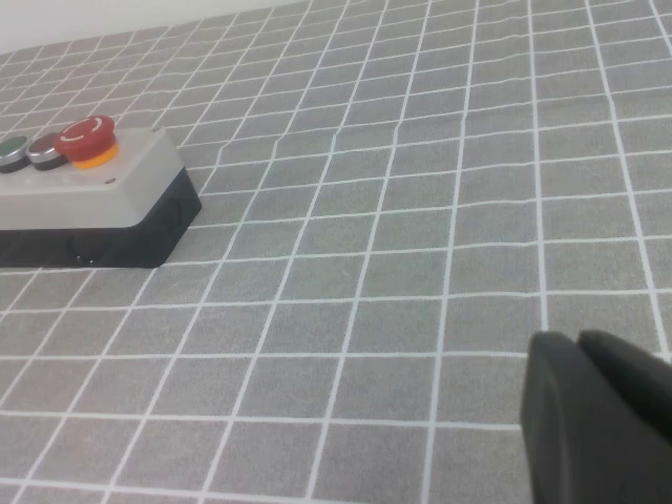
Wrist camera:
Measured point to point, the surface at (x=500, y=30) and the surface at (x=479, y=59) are 0.049 metres apart.
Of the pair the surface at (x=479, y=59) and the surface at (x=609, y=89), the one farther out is the surface at (x=479, y=59).
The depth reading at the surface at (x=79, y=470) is 0.296 metres.
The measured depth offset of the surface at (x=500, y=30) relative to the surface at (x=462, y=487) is 0.292 metres.
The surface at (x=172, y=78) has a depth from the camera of 0.646 metres.
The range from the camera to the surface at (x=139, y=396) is 0.321 metres.
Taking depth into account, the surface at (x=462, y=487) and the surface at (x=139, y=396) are 0.168 metres apart.
